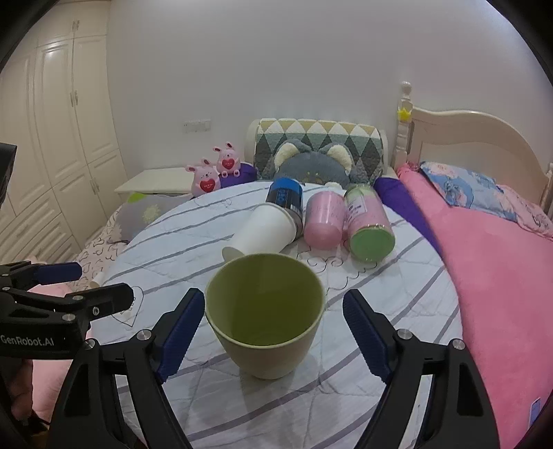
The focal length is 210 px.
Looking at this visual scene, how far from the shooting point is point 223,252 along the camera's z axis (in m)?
0.264

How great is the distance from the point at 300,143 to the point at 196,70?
88.5 cm

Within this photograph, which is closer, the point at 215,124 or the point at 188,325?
the point at 188,325

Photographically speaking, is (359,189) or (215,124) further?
(215,124)

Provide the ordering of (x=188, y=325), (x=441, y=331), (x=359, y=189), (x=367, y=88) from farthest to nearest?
(x=367, y=88)
(x=359, y=189)
(x=441, y=331)
(x=188, y=325)

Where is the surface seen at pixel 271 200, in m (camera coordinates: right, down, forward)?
(-0.002, -0.056, 0.328)

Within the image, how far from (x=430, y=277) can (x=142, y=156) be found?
6.594ft

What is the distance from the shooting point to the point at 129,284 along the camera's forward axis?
0.849 ft

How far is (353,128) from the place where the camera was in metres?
0.961

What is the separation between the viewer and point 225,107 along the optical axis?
1141mm

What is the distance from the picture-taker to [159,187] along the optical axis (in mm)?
1216

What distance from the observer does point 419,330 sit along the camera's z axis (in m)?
0.184

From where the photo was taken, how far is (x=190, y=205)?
44.4 centimetres

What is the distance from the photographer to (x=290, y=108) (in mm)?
1063

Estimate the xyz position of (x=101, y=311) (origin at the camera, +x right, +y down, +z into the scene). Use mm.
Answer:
(-101, 44, 90)

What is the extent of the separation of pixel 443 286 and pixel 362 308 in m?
0.243

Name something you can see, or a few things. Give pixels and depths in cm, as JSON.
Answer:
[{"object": "white paper cup", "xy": [264, 230], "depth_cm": 26.8}, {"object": "blue-and-black can", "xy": [285, 197], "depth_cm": 32.5}, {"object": "pink can", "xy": [323, 221], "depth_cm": 28.5}, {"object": "green-ended can", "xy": [368, 223], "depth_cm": 25.8}]

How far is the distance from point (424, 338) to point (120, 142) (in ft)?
7.439
